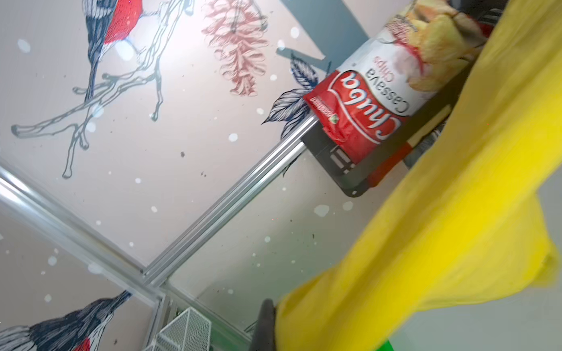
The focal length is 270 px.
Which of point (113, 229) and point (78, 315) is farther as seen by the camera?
point (113, 229)

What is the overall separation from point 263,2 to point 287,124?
0.206 metres

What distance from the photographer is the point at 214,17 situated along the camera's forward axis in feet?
1.452

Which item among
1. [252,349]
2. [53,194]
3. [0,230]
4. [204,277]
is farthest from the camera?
[204,277]

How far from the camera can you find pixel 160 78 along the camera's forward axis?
458 mm

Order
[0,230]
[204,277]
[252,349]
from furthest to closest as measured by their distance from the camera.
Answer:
[204,277] → [0,230] → [252,349]

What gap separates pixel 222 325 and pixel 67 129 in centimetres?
50.0

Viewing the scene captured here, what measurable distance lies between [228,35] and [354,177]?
0.310 metres

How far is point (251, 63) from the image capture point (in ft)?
1.569

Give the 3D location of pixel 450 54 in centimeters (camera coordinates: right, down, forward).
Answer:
(24.4, -16.4, 38.5)

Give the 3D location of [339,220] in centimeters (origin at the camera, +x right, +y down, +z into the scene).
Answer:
(13.3, 9.4, 62.8)

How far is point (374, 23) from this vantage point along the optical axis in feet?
1.612

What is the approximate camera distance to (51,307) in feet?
1.366

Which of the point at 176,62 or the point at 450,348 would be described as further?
the point at 450,348

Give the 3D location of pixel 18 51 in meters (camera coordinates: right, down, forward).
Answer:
(-0.414, -0.182, 0.405)

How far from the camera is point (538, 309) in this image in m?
0.465

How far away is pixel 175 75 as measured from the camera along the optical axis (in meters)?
0.461

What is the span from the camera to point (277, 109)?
0.514m

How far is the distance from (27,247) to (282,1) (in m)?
0.568

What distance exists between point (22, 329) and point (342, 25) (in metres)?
0.658

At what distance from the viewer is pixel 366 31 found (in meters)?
0.494

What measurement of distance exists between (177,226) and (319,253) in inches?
12.74

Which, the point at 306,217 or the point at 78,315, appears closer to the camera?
the point at 78,315
